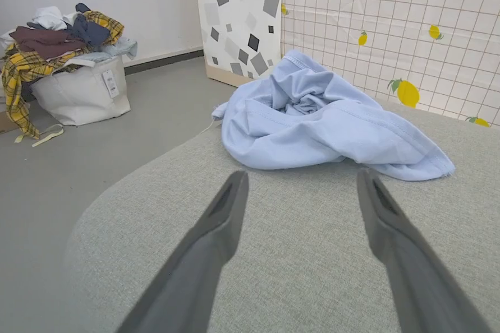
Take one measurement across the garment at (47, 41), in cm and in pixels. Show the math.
Physical size: about 9.5 cm
Edge pixels: (46, 59), (49, 30)
Size in pixels = sqrt((49 - 46)^2 + (59 - 30)^2) = 29 px
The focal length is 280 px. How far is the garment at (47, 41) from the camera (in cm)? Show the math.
Distance = focal length * physical size / size in pixels = 280 * 9.5 / 29 = 91.7 cm
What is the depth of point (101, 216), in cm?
27.3
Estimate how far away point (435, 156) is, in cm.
30.3
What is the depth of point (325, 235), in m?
0.245
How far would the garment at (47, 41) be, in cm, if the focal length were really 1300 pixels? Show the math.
Distance = focal length * physical size / size in pixels = 1300 * 9.5 / 29 = 425.9 cm
